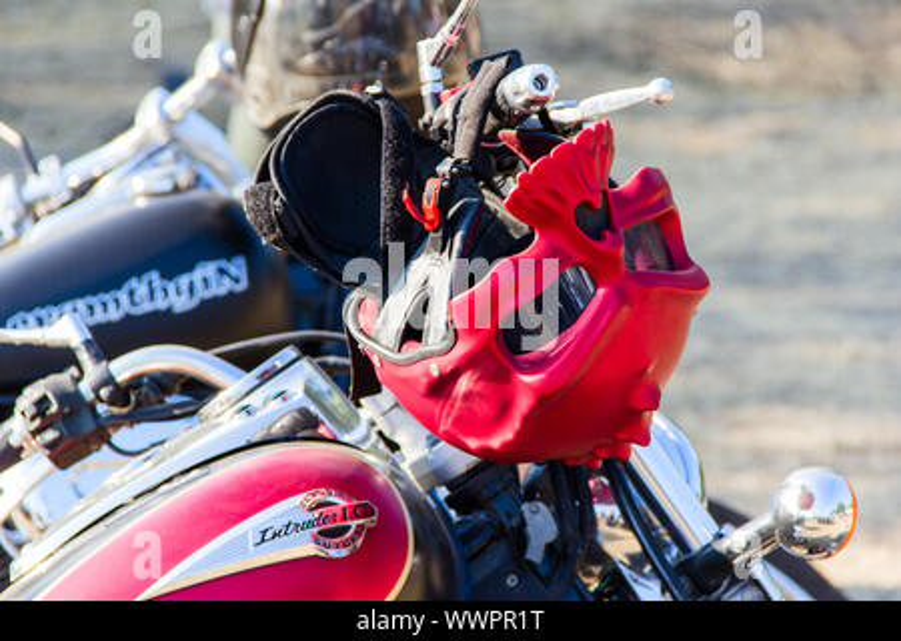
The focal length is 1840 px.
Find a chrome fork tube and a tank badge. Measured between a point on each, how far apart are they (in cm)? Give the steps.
Chrome fork tube: at (685, 507), depth ≈ 154.5 cm
Tank badge: at (277, 539), depth ≈ 134.6 cm
Difference in the image plane ≈ 32.4 cm
Depth difference = 154.5 - 134.6 = 19.9 cm
Distance = √(difference in the image plane² + depth difference²) = √(32.4² + 19.9²) = 38.0 cm
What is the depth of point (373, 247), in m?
1.395
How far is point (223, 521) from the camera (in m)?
1.343
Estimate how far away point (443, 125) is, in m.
1.355
